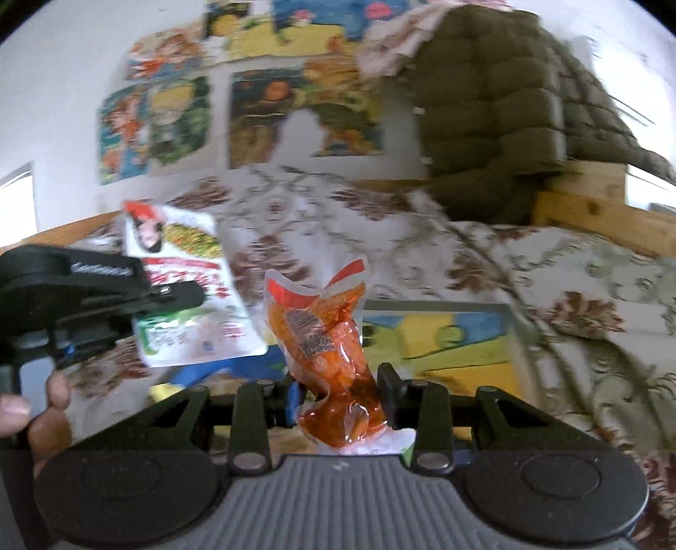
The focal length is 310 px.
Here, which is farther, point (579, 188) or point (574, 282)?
point (579, 188)

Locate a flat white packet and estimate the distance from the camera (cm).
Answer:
[222, 327], 20.7 cm

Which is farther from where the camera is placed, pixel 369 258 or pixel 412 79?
pixel 412 79

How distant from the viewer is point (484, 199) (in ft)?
2.070

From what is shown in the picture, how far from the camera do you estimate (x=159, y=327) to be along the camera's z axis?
0.176m

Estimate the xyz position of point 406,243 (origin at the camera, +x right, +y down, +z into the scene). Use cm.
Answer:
(12.0, -9.4, 57.0)

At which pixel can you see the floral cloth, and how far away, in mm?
[570, 275], 365 mm

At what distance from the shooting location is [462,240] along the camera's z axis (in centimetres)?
59.5

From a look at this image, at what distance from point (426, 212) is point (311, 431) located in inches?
27.60

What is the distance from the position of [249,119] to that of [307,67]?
0.882 feet

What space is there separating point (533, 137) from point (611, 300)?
1.140ft

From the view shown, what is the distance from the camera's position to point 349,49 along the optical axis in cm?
84.1

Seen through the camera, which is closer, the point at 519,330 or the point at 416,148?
the point at 519,330

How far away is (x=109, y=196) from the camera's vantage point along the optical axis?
36.26 inches

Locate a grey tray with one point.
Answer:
(513, 338)

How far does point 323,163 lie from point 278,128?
0.641 ft

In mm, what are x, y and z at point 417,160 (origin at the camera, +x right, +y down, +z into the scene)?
(264, -468, 1007)

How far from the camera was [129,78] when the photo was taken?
0.765 metres

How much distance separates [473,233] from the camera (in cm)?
58.0

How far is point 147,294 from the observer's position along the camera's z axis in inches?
5.85

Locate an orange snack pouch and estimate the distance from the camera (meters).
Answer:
(327,351), 0.131 meters
